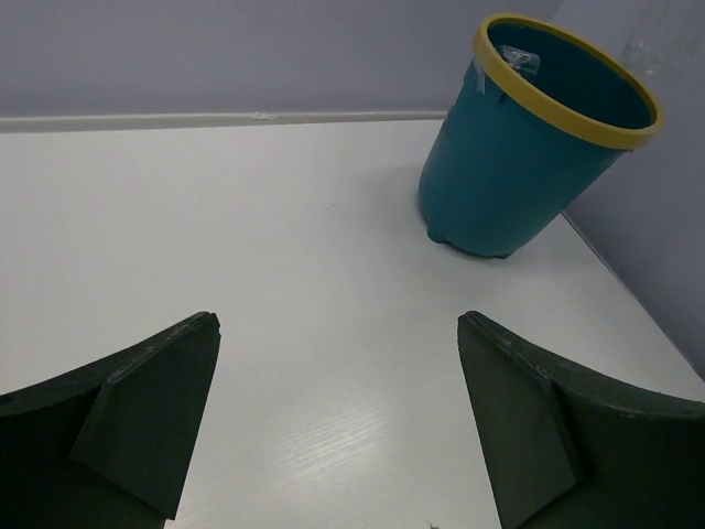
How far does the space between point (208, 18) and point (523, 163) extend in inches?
18.21

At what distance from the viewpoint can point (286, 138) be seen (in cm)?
70.3

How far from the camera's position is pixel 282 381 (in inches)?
18.37

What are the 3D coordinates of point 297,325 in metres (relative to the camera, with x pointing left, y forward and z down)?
(0.068, 0.512, 0.065)

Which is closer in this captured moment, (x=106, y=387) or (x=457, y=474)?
(x=106, y=387)

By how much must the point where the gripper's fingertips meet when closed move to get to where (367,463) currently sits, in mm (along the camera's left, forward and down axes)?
(-18, 294, 183)

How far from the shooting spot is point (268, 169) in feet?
2.131

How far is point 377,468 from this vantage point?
0.443 meters

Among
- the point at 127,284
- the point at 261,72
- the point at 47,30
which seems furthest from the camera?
the point at 261,72

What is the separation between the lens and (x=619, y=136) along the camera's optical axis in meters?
0.443

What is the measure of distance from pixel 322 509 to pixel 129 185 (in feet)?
1.485

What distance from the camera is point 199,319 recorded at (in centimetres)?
13.5

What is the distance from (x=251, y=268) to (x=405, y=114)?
1.656 feet

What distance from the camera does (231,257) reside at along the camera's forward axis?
540 millimetres

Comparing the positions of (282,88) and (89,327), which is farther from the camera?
(282,88)

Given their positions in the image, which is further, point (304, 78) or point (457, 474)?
point (304, 78)

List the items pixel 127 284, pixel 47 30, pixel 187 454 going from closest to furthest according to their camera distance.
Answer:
pixel 187 454 < pixel 127 284 < pixel 47 30

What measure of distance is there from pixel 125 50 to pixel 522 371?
67.4 cm

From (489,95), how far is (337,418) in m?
0.396

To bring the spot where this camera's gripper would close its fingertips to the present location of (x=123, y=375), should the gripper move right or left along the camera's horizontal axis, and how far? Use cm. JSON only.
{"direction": "left", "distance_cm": 4.3}

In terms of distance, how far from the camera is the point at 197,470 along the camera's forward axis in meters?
0.394

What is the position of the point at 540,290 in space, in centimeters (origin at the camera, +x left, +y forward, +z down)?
(-29.0, 67.4, 3.1)

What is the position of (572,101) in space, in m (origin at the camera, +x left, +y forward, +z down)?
(-0.319, 0.629, -0.249)

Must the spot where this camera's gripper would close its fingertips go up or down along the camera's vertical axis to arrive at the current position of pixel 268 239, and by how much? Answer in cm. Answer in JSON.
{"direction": "up", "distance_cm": 5.7}

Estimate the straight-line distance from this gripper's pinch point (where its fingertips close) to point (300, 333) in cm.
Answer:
36.7

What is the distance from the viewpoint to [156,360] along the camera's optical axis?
10.4 cm

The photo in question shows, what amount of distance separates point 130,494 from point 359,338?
439 mm
